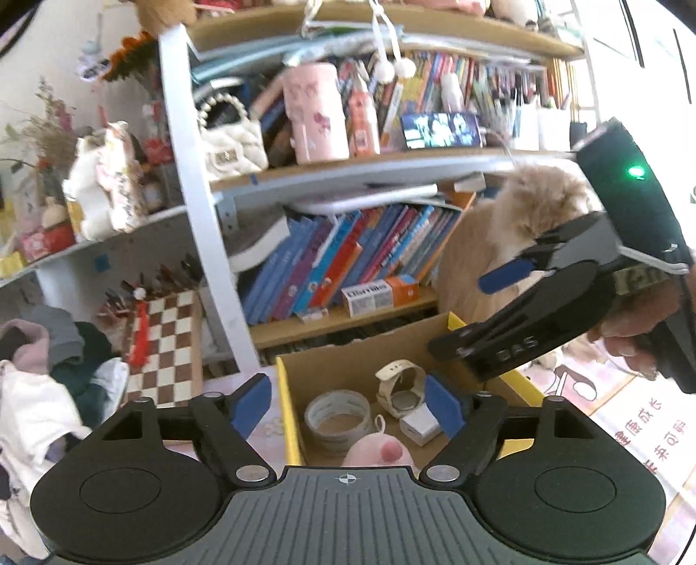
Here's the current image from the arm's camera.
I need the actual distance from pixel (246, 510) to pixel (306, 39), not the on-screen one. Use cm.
About 57 centimeters, straight-line.
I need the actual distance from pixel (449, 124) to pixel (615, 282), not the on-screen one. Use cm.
About 52 centimeters, straight-line.
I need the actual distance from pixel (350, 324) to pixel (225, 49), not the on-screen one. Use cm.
About 59 centimeters, straight-line.
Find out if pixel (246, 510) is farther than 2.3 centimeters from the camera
yep
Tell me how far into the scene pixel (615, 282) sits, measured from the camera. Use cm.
Looks like 11 centimeters.
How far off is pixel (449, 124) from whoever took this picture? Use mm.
519 millimeters from the camera.
